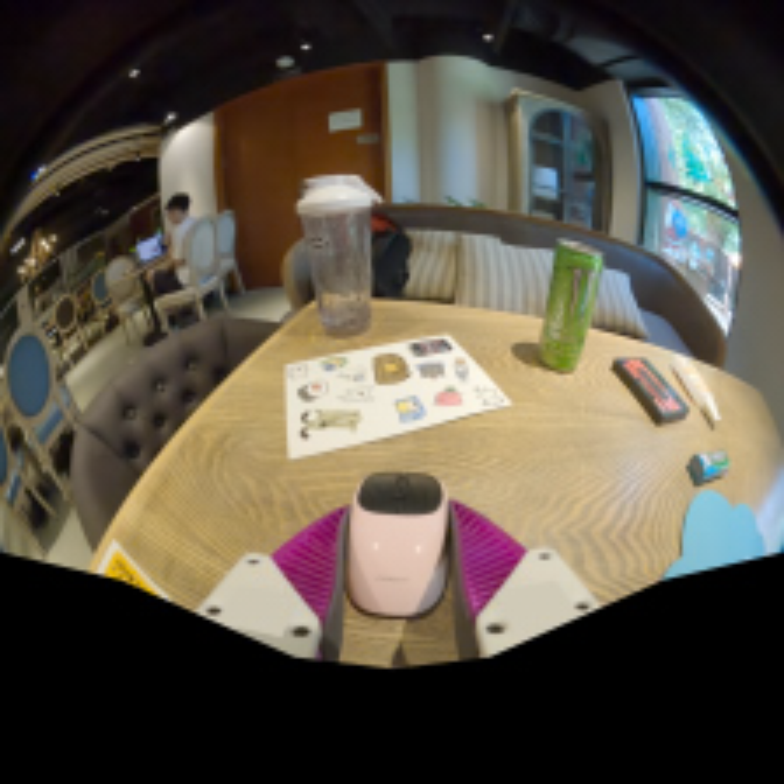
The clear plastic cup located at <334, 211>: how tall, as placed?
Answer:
20.5 cm.
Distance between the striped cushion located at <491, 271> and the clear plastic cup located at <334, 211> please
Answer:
83.8 cm.
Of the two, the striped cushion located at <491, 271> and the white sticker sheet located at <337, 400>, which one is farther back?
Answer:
The striped cushion.
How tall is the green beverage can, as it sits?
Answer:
14.5 cm.
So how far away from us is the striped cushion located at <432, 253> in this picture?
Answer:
117.4 cm.
